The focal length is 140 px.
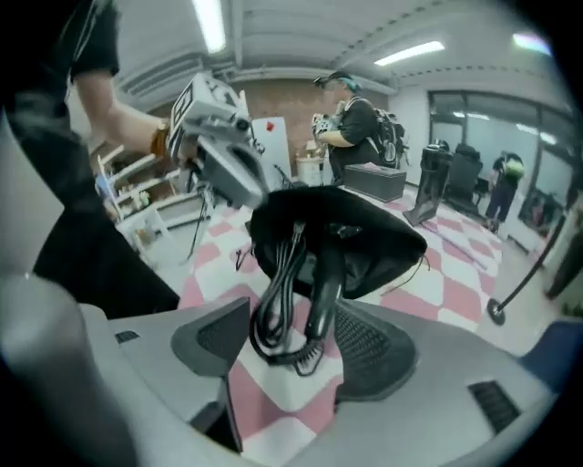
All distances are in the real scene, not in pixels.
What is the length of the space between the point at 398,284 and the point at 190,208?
309.4 centimetres

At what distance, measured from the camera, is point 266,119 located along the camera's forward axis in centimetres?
181.5

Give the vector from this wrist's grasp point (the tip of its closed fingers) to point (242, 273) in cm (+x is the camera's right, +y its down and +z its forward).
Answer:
(-7.5, 1.8, 12.1)

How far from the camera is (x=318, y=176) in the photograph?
2.641 meters

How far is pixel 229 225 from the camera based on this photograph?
14.99 inches

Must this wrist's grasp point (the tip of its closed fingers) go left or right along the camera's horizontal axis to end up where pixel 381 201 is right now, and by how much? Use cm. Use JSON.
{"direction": "right", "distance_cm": 31.4}

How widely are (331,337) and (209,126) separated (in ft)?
0.925

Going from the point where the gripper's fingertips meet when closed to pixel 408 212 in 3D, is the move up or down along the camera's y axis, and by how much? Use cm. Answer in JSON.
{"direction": "up", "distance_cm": 10.9}

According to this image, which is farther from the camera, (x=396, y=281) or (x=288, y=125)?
(x=288, y=125)

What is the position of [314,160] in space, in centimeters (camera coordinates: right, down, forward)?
(47.9, -138.5, 247.8)

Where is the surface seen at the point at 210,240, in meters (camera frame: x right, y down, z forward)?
(-0.204, 0.021, 0.327)

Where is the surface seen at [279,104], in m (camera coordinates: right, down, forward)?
(-0.214, -2.519, 2.131)

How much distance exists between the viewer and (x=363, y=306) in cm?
8.4

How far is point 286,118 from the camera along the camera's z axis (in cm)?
229.9

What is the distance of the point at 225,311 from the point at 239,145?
0.616 ft

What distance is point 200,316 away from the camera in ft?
0.207

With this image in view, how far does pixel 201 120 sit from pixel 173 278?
1811 millimetres

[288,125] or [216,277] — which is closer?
[216,277]

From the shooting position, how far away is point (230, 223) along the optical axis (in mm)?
388

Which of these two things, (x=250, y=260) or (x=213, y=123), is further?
(x=250, y=260)

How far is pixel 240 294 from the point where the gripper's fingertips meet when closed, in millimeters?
115

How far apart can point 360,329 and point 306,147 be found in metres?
3.247

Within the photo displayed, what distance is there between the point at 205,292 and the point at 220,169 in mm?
192

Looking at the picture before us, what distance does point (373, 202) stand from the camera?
0.406 metres

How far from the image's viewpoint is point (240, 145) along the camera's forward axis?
0.162 metres

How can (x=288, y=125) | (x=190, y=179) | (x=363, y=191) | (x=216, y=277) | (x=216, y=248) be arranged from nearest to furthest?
(x=190, y=179), (x=216, y=277), (x=216, y=248), (x=363, y=191), (x=288, y=125)

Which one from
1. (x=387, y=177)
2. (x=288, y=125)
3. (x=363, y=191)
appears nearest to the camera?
(x=387, y=177)
